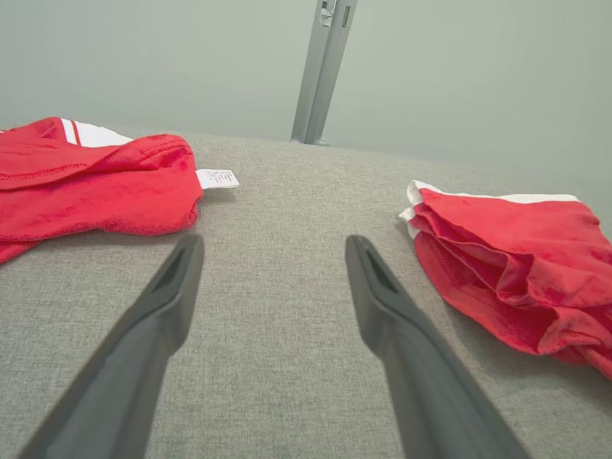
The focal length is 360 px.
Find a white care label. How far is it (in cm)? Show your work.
Location: (214, 177)
Edge pixels: (198, 179), (236, 179)
Size in the image = 236 - 198 = 38 px
True size: about 3.1 cm
Distance = focal length * true size / size in the image = 360 * 3.1 / 38 = 29.4 cm
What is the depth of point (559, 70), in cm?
72.2
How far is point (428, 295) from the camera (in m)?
0.241
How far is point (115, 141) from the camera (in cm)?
34.0
